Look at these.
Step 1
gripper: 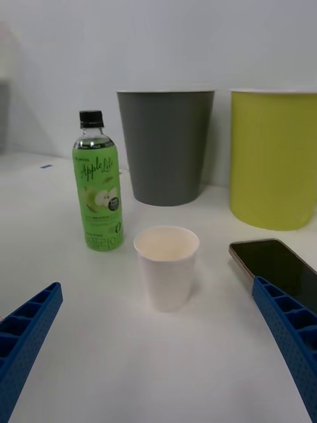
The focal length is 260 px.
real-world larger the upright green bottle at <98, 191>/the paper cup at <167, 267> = The upright green bottle.
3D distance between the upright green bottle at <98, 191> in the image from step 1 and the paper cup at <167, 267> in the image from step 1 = 6.4 inches.
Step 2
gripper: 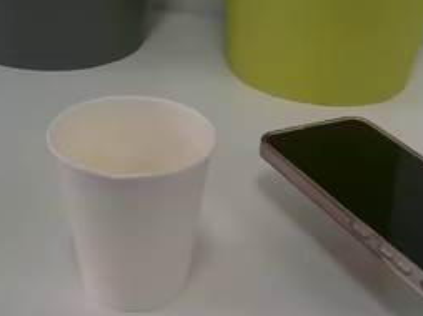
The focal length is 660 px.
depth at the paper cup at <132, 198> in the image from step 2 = 10.2 inches.
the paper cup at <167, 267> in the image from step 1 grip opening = 2.2 inches.
